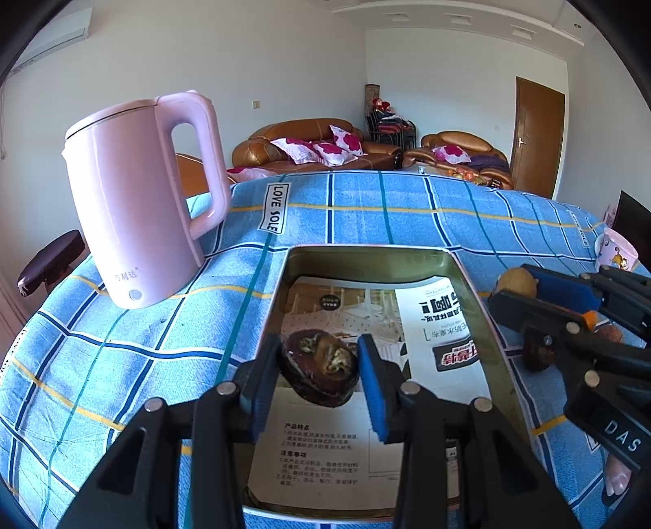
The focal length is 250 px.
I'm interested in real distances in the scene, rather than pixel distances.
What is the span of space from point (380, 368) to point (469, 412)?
0.04 metres

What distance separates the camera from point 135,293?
21.6 cm

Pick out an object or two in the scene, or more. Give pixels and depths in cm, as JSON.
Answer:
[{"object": "open metal tin", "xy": [380, 262], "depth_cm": 22.5}, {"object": "dark fruit", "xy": [320, 366], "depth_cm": 10.0}, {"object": "pink kettle", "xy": [138, 204], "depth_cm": 19.1}]

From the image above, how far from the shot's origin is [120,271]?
0.663ft

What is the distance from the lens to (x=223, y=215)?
0.26 meters

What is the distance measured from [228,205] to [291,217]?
0.09m

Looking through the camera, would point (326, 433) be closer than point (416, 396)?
No

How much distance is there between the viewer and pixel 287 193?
34.9 cm

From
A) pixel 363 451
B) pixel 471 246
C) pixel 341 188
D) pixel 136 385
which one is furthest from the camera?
pixel 341 188

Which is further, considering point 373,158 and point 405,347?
point 373,158

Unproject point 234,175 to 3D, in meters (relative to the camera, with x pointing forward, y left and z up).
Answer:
(1.234, 0.461, 0.566)

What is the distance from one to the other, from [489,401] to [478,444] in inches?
0.81

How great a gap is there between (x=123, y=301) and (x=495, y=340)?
0.35 meters

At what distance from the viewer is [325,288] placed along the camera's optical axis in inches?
9.23

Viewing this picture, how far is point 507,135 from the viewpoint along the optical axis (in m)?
2.54

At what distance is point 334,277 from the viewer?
0.24m

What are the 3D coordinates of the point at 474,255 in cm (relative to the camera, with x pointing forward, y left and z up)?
(27.5, -20.1, 2.9)

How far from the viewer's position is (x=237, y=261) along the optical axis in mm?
275
